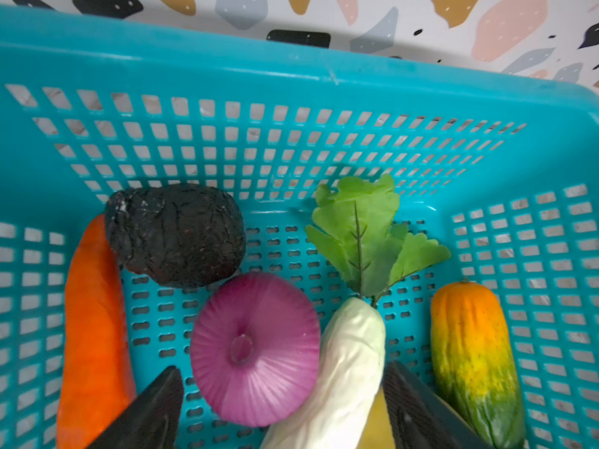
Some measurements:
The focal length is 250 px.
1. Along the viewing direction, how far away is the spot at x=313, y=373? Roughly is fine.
13 centimeters
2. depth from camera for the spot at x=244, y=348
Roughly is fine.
11 centimeters
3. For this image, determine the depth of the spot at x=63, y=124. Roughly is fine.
10 centimeters
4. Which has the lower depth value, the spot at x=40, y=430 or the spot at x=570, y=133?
The spot at x=40, y=430
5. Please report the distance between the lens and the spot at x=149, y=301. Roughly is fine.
16 centimeters
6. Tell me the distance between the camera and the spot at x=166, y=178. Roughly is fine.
14 centimeters
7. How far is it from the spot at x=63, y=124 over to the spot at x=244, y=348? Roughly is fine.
12 centimeters
